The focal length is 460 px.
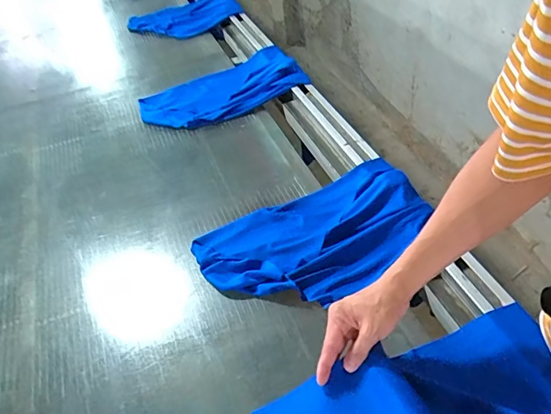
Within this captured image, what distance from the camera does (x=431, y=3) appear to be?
5.386ft

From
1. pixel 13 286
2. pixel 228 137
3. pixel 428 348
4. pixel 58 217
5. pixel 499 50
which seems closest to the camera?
pixel 428 348

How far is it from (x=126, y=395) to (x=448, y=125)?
1.556 metres

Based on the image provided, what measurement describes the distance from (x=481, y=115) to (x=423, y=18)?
439 mm

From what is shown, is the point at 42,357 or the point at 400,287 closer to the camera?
the point at 400,287

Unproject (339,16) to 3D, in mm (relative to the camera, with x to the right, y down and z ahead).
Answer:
(317, -934, 2220)

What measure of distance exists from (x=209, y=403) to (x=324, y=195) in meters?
0.401

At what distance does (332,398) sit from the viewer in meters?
0.545

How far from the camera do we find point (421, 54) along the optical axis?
1769 mm

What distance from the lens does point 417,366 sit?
587 millimetres

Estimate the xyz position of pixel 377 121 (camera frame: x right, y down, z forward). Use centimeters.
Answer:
(50.5, -42.1, 222.3)

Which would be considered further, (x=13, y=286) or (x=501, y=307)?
(x=13, y=286)

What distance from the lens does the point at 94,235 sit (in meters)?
0.858

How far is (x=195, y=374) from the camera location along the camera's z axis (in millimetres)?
636

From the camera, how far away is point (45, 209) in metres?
0.921

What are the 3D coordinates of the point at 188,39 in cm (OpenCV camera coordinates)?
(-25.4, -49.1, 135.5)

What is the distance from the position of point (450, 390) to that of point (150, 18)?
4.308 feet

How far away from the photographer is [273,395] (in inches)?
23.60

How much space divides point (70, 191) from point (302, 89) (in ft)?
1.815

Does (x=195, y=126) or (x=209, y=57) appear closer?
(x=195, y=126)

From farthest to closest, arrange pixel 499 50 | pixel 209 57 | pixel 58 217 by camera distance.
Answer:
1. pixel 499 50
2. pixel 209 57
3. pixel 58 217

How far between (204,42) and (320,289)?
35.58 inches

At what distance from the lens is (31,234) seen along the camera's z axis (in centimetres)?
87.1
